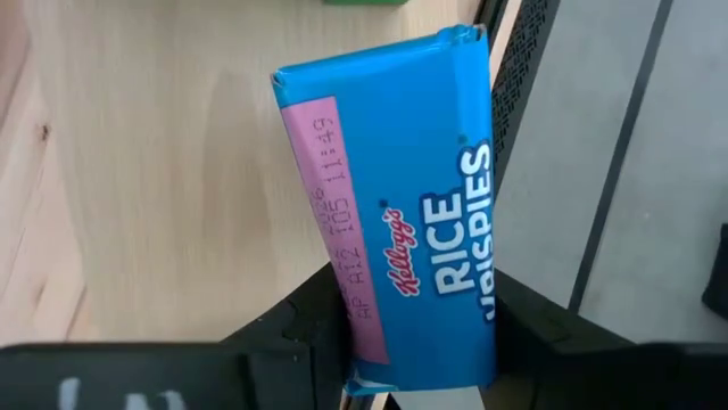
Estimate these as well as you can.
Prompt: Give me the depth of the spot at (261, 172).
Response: Roughly 7.1 inches from the viewpoint.

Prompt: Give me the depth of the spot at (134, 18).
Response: Roughly 6.1 inches from the viewpoint.

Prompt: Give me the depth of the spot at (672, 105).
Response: Roughly 63.4 inches from the viewpoint.

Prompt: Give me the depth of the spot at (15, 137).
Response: Roughly 10.2 inches from the viewpoint.

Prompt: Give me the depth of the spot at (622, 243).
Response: Roughly 63.5 inches from the viewpoint.

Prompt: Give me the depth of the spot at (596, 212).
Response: Roughly 60.8 inches from the viewpoint.

